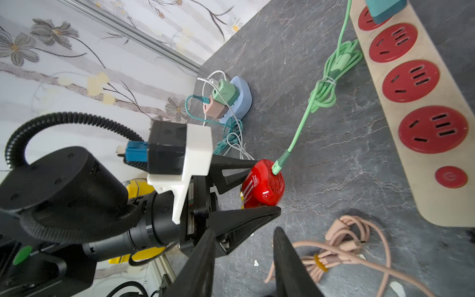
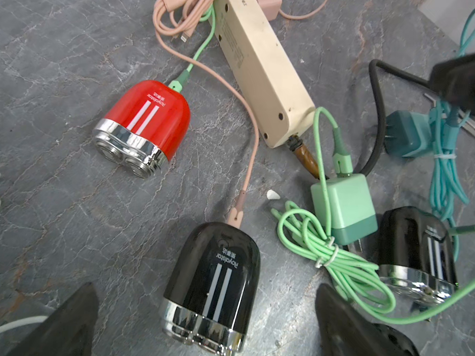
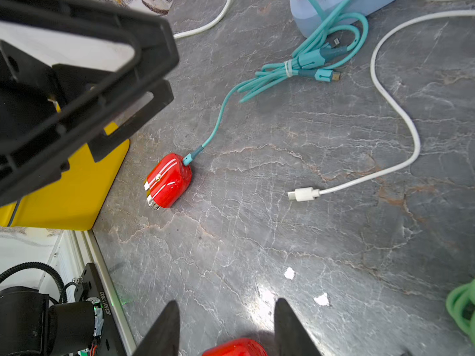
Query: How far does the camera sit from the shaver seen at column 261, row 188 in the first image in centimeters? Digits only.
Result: 17.0
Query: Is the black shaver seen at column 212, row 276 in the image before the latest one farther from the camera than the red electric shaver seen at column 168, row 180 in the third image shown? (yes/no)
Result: No
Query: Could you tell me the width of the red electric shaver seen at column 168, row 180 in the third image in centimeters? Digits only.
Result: 6.9
